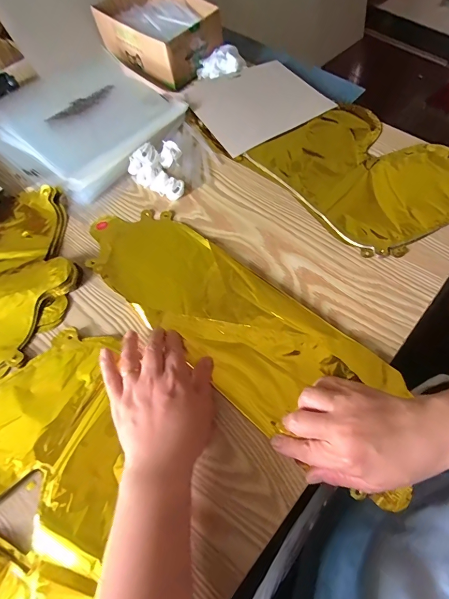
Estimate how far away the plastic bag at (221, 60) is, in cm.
57.0
